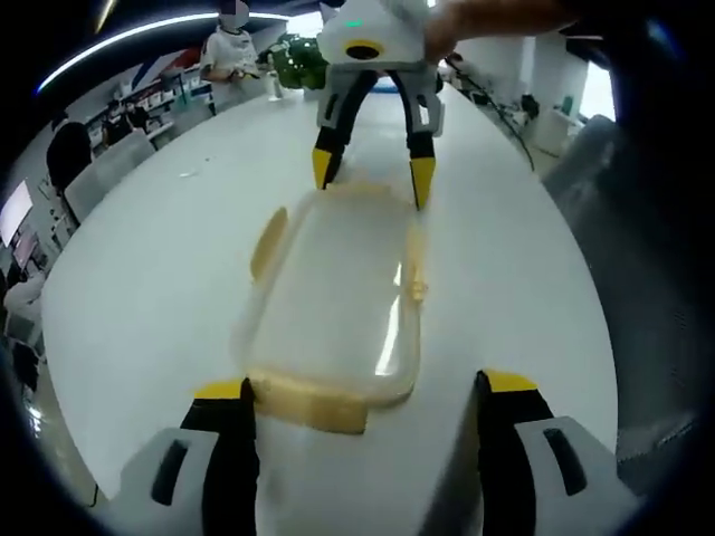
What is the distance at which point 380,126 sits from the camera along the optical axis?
0.394m

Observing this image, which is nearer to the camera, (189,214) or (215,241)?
(215,241)

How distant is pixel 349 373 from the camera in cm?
12.3

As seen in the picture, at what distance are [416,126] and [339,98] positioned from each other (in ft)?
0.241

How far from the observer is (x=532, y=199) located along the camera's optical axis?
0.782 feet

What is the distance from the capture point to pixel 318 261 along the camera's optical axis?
0.175 metres

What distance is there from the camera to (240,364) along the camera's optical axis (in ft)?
0.406

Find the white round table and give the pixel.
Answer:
(156, 279)

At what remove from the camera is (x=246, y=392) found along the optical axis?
0.288 feet

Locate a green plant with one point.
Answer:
(293, 61)

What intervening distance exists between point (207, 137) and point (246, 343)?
683 mm

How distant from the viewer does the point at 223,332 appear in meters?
0.138

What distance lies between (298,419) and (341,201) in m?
0.188

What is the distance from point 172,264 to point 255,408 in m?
0.173

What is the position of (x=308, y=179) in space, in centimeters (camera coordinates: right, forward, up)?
(-6.5, 25.9, 10.5)

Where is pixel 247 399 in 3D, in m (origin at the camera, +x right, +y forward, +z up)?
(-0.052, 0.084, -0.058)

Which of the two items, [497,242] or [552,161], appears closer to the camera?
[497,242]

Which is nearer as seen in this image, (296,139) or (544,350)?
(544,350)

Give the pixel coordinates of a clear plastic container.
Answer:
[335,296]

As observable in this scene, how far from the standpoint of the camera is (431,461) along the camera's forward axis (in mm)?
88
